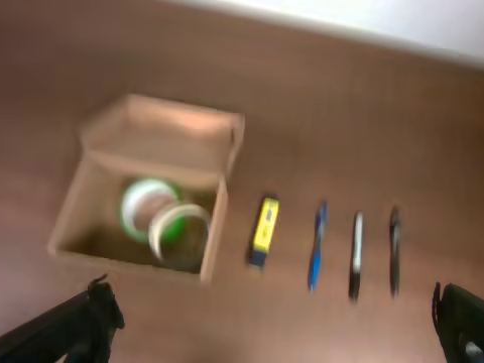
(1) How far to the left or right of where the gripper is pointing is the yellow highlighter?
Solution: Left by 1.1 inches.
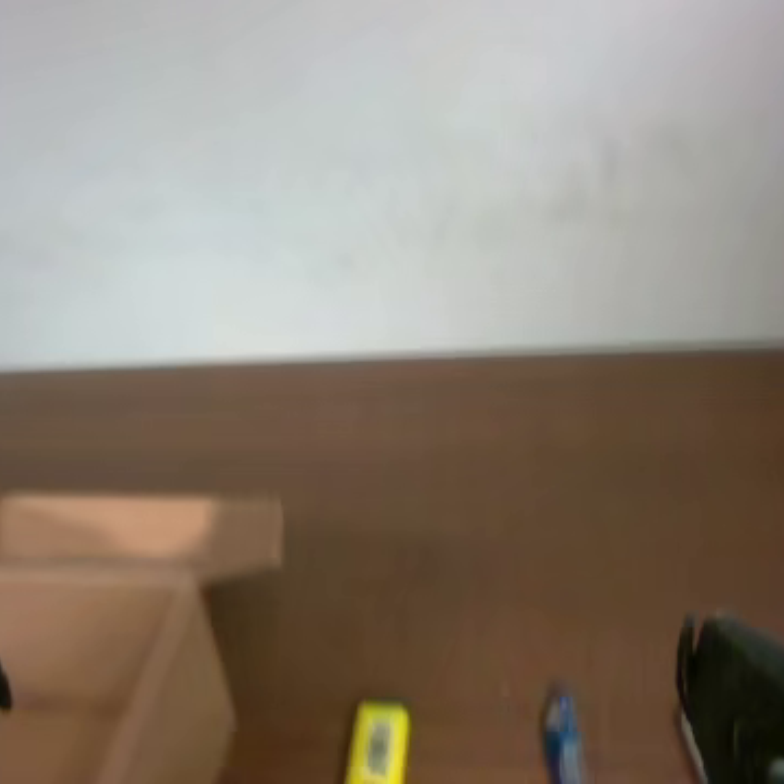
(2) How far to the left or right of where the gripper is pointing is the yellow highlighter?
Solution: Right by 0.7 inches.
